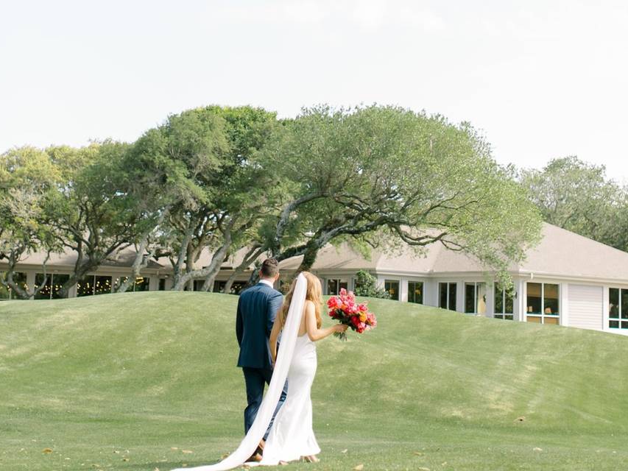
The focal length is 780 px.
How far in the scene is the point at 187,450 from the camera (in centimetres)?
1035

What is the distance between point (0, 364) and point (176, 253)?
92.8 feet

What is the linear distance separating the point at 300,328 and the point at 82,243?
155 feet

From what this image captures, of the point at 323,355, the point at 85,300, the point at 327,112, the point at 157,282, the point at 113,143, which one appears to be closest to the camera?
the point at 323,355

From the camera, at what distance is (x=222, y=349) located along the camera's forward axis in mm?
21974

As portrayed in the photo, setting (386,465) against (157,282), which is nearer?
(386,465)

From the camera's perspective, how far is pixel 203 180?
4097 cm

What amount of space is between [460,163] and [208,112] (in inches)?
621

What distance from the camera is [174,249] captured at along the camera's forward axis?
155 ft

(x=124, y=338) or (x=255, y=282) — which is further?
(x=255, y=282)

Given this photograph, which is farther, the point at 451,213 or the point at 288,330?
the point at 451,213

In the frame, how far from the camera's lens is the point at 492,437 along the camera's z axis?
1539 cm

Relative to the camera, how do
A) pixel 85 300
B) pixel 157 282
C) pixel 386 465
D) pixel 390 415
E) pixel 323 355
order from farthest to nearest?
pixel 157 282
pixel 85 300
pixel 323 355
pixel 390 415
pixel 386 465

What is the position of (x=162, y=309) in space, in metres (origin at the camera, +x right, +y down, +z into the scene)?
(-4.98, 2.43, 25.49)

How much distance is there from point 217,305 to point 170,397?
808cm

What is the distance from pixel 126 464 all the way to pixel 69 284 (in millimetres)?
40684

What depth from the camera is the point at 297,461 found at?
321 inches

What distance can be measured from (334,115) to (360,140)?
248 centimetres

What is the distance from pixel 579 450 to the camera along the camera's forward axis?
448 inches

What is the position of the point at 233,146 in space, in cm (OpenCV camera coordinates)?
(-421, -465, 4046)

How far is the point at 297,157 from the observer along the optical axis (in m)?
32.9

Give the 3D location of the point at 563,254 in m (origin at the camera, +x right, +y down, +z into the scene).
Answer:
(12.77, 0.96, 40.10)

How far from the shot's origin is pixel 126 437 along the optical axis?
41.0 feet
